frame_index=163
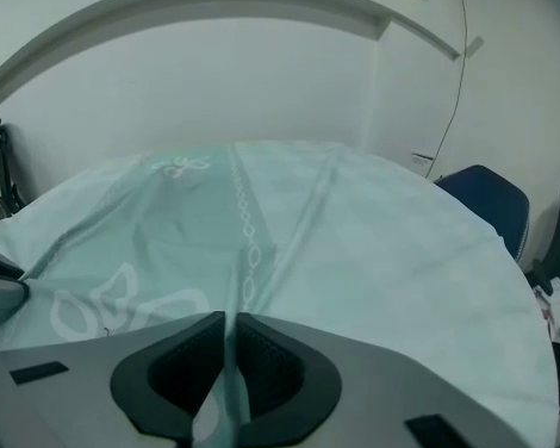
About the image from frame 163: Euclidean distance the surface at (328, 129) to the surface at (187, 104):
77.2cm
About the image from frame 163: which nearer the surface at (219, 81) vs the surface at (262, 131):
the surface at (219, 81)
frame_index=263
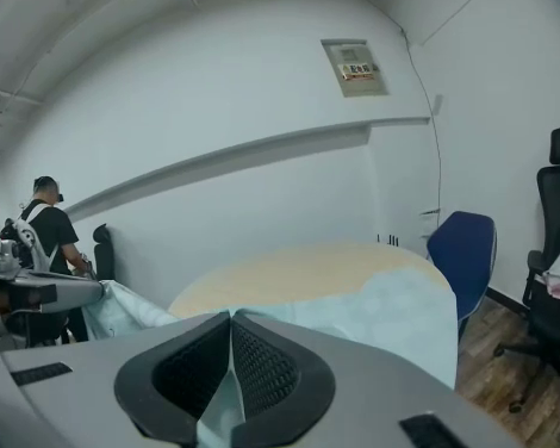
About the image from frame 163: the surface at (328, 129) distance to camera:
98.3cm
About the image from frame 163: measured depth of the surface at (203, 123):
78.2cm
